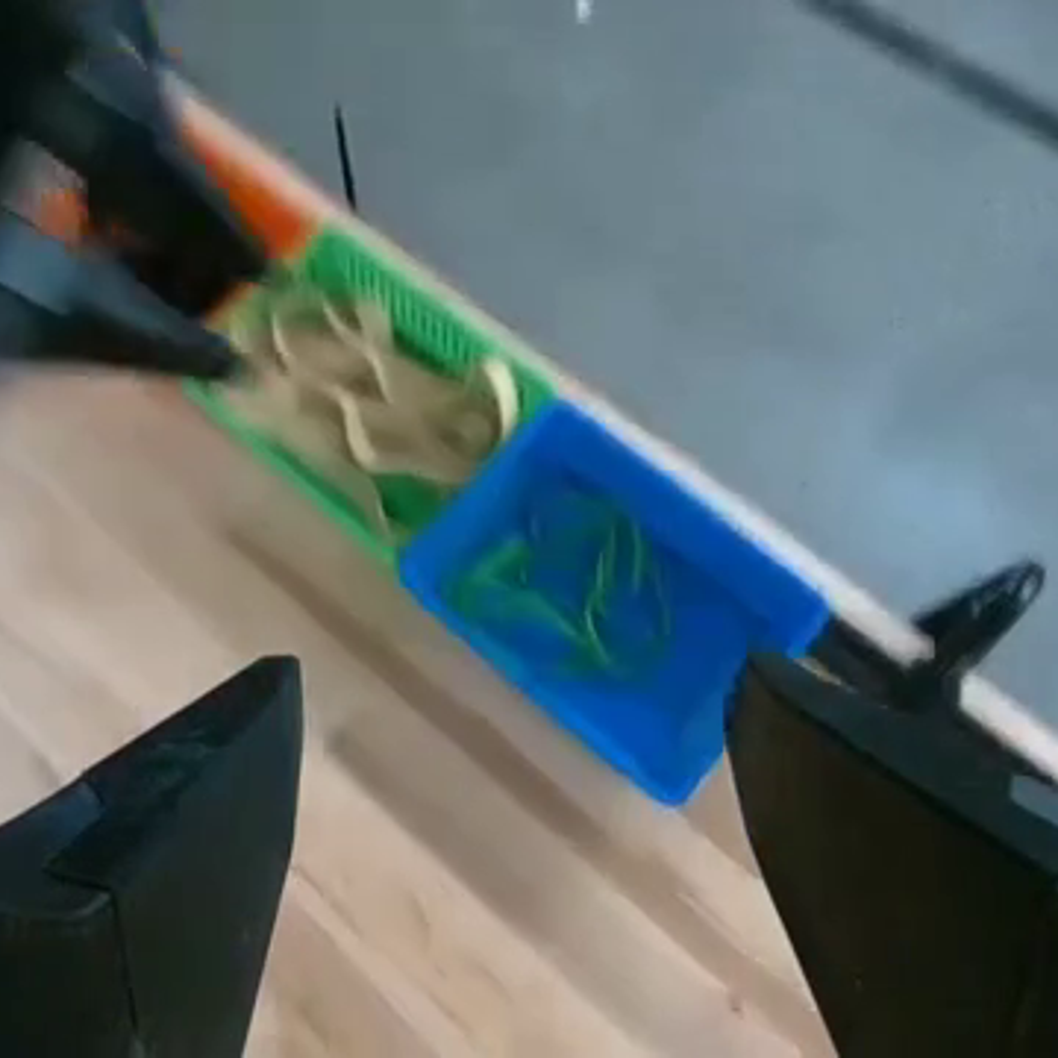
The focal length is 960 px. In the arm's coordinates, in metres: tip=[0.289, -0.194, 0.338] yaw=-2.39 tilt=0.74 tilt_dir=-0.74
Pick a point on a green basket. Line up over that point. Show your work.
Green basket: at (336, 265)
Going straight down, the gripper lands at: (510, 856)
Gap right in the picture ≈ -0.082 m
Gap up in the picture ≈ 0.282 m
Picture right, in the arm's axes = (cos(yaw), sin(yaw)) = (cos(-2.39), sin(-2.39)) = (-0.731, -0.683)
Picture up, in the arm's axes = (-sin(yaw), cos(yaw)) = (0.683, -0.731)
Move = gap right × picture right + gap up × picture up = -0.082 × (-0.731, -0.683) + 0.282 × (0.683, -0.731) = (0.253, -0.150) m
Goal = tip + move = (0.289, -0.194) + (0.253, -0.150) = (0.542, -0.344) m
Length of the move = √(0.253² + (-0.150)²) = 0.294 m
Lined up before the move (within 0.02 m)? 0.294 ≥ 0.02, so no
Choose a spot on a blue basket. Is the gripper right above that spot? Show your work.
Blue basket: at (706, 603)
Going straight down, the gripper lands at: (510, 856)
Gap right in the picture ≈ 0.095 m
Gap up in the picture ≈ 0.114 m
Picture right, in the arm's axes = (cos(yaw), sin(yaw)) = (cos(-2.39), sin(-2.39)) = (-0.731, -0.683)
Picture up, in the arm's axes = (-sin(yaw), cos(yaw)) = (0.683, -0.731)
Move = gap right × picture right + gap up × picture up = 0.095 × (-0.731, -0.683) + 0.114 × (0.683, -0.731) = (0.008, -0.148) m
Goal = tip + move = (0.289, -0.194) + (0.008, -0.148) = (0.297, -0.342) m
Length of the move = √(0.008² + (-0.148)²) = 0.148 m
Lined up (within 0.02 m)? 0.148 ≥ 0.02, so no
